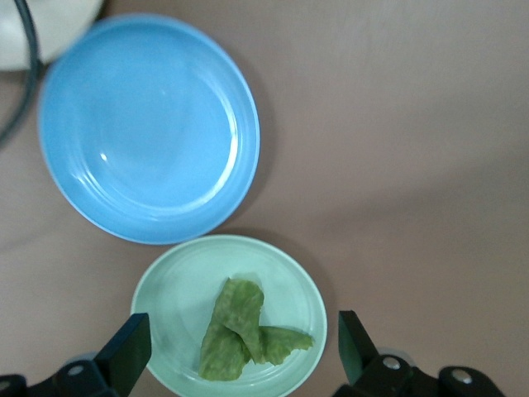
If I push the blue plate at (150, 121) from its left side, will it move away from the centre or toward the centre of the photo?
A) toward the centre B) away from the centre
A)
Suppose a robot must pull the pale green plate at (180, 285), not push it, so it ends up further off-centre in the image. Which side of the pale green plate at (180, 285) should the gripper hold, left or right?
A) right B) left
B)
